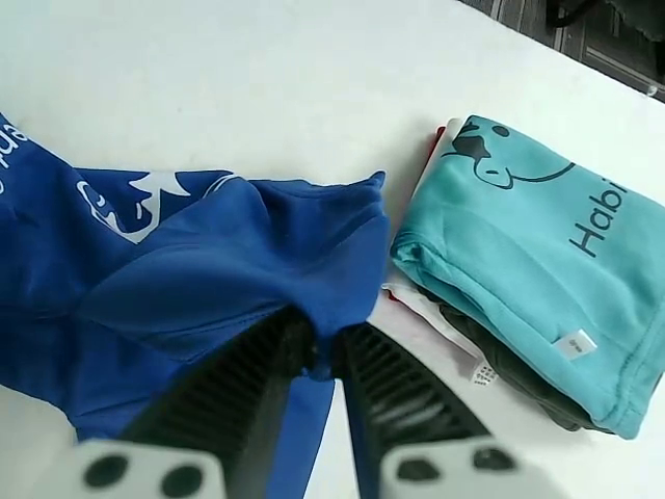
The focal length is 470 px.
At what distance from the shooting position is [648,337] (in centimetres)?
25.6

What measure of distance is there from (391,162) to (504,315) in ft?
0.50

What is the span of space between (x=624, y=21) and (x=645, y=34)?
0.08 meters

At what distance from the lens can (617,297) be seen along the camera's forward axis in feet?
0.86

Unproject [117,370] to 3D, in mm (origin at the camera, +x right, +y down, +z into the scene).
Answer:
(-107, 57, 224)

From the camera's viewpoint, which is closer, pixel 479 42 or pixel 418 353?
pixel 418 353

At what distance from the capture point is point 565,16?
4.899ft

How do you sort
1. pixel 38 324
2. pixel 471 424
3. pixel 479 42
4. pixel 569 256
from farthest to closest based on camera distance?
pixel 479 42, pixel 569 256, pixel 38 324, pixel 471 424

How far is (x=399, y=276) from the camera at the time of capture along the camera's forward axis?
0.882 ft

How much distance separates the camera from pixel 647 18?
155.1 centimetres

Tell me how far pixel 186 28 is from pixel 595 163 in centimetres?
33.4

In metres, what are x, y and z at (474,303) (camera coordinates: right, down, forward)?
(0.064, 0.026, 0.228)

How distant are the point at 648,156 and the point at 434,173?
0.822ft

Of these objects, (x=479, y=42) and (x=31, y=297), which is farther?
(x=479, y=42)

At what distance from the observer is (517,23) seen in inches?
57.62

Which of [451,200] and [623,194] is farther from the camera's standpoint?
[623,194]

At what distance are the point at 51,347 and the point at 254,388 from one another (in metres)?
0.17

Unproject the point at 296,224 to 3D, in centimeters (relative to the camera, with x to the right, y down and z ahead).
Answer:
(-2.6, -1.5, 26.6)

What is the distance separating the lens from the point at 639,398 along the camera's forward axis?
0.796 feet

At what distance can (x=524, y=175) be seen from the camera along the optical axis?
0.29 m

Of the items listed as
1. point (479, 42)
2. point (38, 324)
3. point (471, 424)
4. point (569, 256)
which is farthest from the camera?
point (479, 42)

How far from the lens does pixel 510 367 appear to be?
259 mm

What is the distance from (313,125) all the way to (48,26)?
0.600 feet
